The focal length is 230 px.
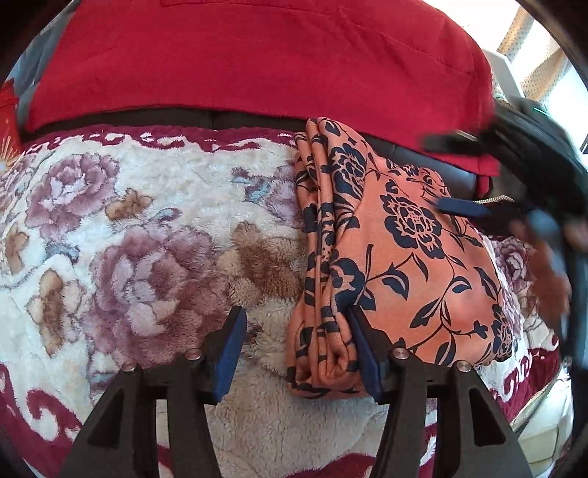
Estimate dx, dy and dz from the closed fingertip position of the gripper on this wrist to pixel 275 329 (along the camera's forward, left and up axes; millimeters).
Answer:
(10, 11, -15)

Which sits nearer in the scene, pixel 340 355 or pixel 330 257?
pixel 340 355

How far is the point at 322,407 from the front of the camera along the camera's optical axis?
0.380 feet

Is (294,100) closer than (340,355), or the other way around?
(340,355)

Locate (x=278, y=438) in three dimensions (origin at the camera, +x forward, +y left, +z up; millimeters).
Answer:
(101, 9, -111)

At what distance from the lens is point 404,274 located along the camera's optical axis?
12.9cm

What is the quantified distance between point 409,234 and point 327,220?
6.7 centimetres

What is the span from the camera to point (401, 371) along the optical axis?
0.211ft

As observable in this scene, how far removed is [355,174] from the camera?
16.2cm

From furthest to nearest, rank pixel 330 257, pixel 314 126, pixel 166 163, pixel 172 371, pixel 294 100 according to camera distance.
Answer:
pixel 294 100 → pixel 166 163 → pixel 314 126 → pixel 330 257 → pixel 172 371

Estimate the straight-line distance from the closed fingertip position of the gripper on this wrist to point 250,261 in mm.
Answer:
56

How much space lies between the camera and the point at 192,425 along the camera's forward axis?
0.05 metres

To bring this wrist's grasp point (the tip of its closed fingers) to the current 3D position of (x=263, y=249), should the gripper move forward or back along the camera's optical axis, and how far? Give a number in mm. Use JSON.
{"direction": "forward", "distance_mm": 44}

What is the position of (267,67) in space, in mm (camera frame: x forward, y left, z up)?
(285, 44, 313)

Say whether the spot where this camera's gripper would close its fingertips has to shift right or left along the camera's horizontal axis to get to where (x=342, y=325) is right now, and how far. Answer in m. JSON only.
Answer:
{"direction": "right", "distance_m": 0.022}

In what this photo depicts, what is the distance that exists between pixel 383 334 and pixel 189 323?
0.12 m

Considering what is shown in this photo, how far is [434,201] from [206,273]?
8.97 inches

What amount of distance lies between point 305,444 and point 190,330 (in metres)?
0.10

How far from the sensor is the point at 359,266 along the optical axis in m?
0.12

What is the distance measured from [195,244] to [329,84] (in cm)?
34.9

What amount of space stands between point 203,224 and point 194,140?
0.17 m

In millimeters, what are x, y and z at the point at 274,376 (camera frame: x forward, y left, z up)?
(124, 12, -76)

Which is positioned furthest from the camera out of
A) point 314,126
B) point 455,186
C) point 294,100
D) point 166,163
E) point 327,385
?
point 455,186

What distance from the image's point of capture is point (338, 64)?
0.30 m

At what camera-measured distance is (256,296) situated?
153mm

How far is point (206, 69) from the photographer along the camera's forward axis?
10.48 inches

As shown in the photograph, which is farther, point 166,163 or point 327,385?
point 166,163
